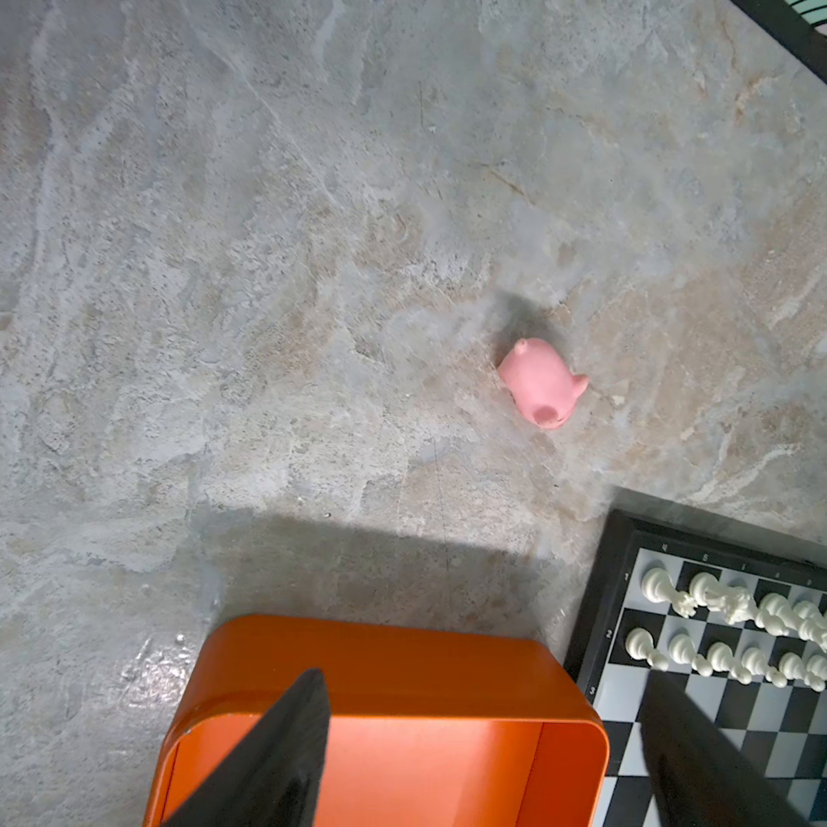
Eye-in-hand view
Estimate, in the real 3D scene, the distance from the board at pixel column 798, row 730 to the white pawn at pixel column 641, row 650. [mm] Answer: The direct distance between the board at pixel column 798, row 730 and the white pawn at pixel column 641, row 650 works out to 173 millimeters.
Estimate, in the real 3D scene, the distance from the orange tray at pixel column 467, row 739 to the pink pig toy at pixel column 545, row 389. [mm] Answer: The direct distance between the orange tray at pixel column 467, row 739 and the pink pig toy at pixel column 545, row 389 works out to 184 millimeters.
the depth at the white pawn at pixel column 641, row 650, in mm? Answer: From the viewpoint of this photo, the white pawn at pixel column 641, row 650 is 260 millimeters away.
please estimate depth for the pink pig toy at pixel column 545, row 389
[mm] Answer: The depth of the pink pig toy at pixel column 545, row 389 is 219 millimeters.
